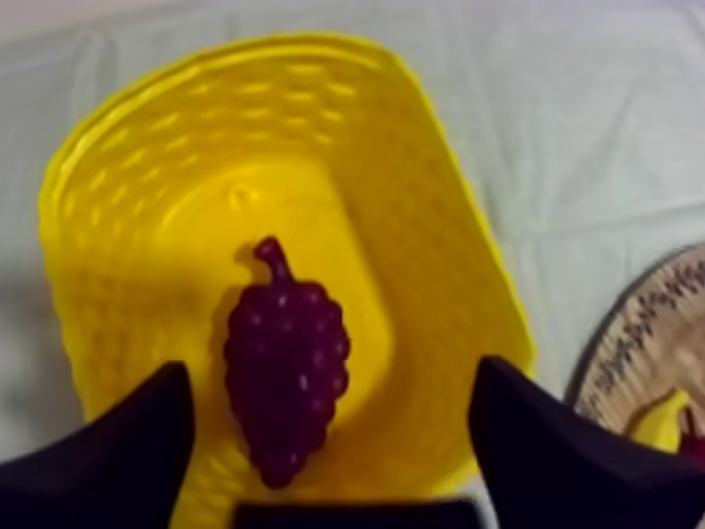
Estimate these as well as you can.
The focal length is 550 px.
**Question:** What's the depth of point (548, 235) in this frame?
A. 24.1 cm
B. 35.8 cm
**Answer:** B.

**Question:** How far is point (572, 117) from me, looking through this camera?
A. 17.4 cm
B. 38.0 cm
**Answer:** B.

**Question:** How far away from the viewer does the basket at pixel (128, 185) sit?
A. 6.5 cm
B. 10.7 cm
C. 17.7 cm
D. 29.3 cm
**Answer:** D.

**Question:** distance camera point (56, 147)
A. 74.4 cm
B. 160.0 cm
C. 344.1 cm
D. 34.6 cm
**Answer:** D.

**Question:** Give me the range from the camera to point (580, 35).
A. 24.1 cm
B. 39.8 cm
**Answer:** B.

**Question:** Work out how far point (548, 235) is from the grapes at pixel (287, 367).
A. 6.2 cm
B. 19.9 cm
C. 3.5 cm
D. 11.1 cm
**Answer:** B.

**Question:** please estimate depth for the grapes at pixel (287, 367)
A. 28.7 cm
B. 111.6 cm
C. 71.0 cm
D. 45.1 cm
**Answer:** A.

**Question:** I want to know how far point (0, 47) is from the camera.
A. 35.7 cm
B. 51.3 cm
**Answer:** A.

